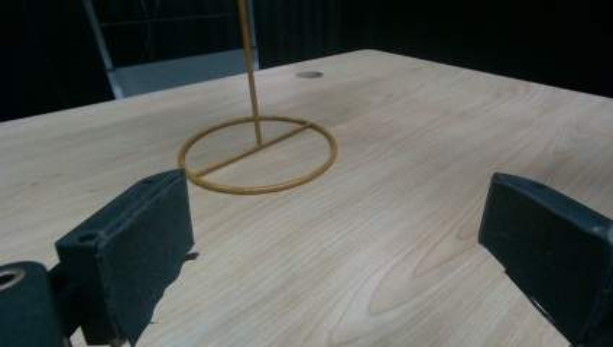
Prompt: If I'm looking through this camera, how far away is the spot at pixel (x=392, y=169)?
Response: 291 mm

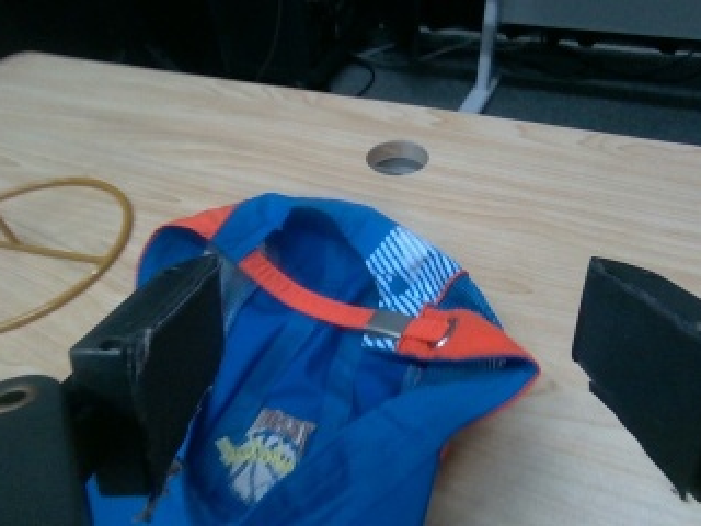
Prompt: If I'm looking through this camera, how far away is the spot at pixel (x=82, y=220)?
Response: 359 mm

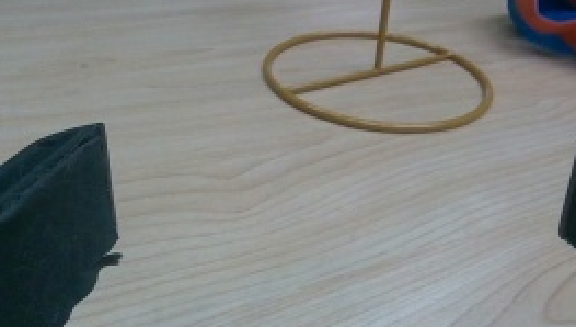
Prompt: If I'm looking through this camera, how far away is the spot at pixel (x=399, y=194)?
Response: 228 mm

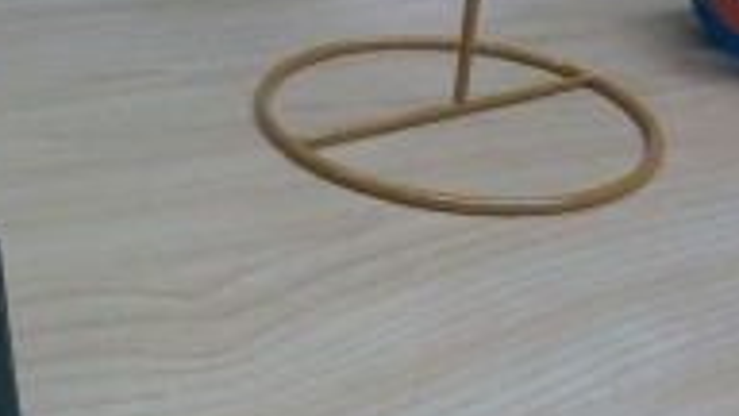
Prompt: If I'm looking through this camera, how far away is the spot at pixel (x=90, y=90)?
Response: 337 mm

